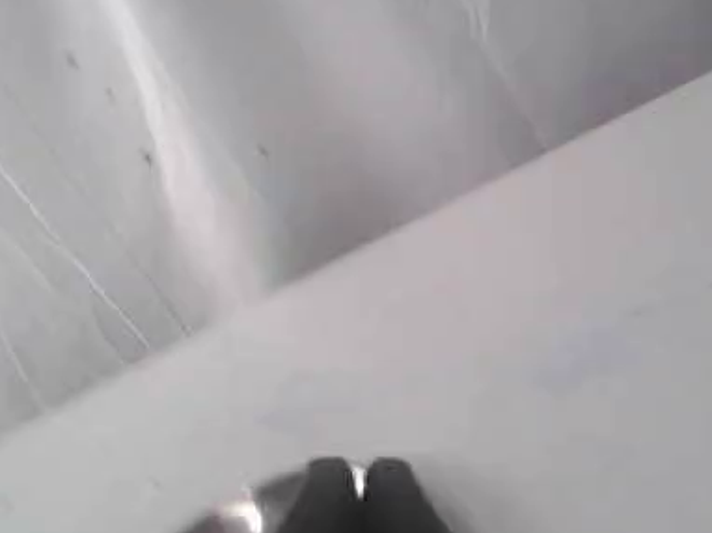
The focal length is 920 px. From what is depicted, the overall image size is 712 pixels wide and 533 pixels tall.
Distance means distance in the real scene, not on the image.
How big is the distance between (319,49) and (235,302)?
0.883ft

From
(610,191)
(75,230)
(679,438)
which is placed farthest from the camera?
(75,230)

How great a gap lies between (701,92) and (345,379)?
13.64 inches

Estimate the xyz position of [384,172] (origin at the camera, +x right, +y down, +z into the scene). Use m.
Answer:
(0.026, -0.085, 0.832)

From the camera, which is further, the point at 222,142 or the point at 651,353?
the point at 222,142

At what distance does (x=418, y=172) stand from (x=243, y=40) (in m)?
0.192

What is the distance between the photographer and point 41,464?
788 millimetres

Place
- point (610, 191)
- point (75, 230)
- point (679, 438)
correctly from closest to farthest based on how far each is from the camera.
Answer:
point (679, 438)
point (610, 191)
point (75, 230)

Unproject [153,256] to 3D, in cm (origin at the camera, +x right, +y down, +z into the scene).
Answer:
(-19.8, -1.0, 89.5)

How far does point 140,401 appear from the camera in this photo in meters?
0.787

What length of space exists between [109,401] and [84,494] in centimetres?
14.2

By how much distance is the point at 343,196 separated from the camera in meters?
0.846

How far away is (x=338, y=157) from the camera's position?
2.718 ft

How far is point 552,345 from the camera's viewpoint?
1.717 ft

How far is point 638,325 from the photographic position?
19.58 inches

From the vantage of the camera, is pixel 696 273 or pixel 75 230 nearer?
pixel 696 273

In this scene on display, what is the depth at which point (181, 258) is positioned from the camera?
89.3cm

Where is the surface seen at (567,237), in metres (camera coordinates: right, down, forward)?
(0.142, -0.019, 0.619)

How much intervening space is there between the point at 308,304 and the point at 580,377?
0.320 meters

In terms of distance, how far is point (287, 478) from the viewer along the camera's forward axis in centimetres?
55.2

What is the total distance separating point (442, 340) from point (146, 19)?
396mm

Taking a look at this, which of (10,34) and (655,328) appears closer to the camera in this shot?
(655,328)

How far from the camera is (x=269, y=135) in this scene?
2.701 ft
